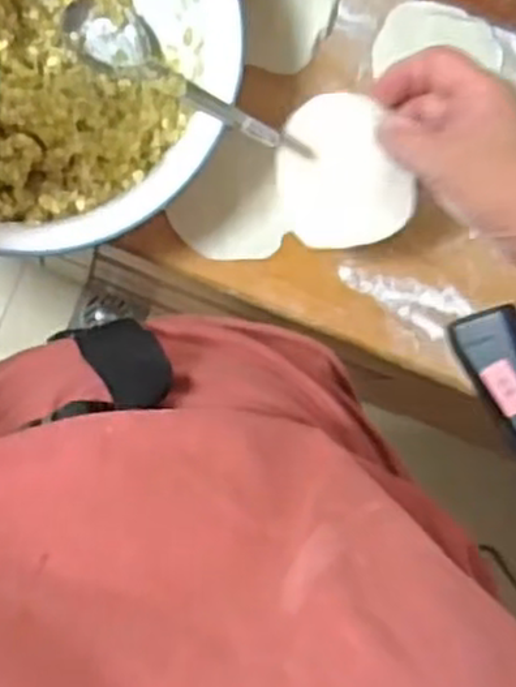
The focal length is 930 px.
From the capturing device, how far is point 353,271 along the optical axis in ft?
1.846

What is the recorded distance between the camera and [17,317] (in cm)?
128.9

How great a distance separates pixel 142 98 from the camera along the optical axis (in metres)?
0.509

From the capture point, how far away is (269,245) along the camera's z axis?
552 millimetres

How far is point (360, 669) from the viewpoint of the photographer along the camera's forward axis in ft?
0.813

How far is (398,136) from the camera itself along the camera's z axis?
467 millimetres

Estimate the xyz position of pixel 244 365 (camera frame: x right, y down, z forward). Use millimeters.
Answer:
(-7, 10, 449)

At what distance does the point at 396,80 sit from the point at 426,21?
130 mm

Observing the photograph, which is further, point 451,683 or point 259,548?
point 259,548

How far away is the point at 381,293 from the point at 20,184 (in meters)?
0.226

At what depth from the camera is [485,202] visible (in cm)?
43.8

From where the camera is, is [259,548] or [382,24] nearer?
[259,548]

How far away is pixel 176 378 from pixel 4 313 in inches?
36.48

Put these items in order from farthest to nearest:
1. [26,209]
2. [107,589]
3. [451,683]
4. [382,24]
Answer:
[382,24], [26,209], [107,589], [451,683]

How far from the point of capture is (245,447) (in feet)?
1.210

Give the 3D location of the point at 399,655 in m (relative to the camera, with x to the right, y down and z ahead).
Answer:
(0.037, 0.081, 0.251)

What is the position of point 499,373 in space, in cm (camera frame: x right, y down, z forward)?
(10.9, 1.3, 43.7)

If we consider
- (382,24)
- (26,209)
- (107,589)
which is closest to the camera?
(107,589)

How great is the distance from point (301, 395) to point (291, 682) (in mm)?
211

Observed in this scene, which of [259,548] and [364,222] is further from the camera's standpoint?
[364,222]

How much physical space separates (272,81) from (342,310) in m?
0.144

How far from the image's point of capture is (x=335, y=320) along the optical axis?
0.561 m

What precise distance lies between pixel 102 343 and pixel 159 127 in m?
0.127
